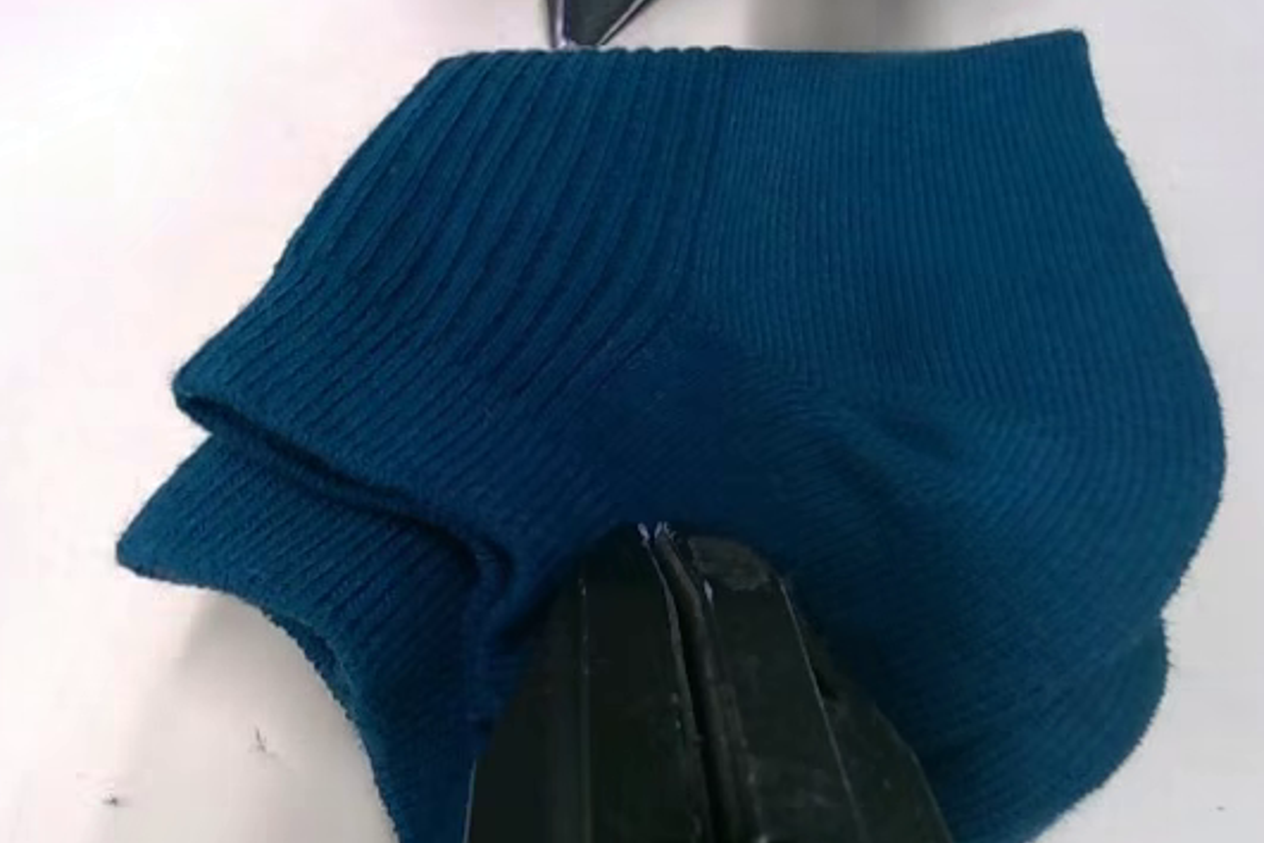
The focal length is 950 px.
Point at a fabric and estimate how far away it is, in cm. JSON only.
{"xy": [834, 310], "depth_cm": 10.4}
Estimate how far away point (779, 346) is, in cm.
10.2
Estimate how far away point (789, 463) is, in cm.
9.5
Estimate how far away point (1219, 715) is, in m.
0.097
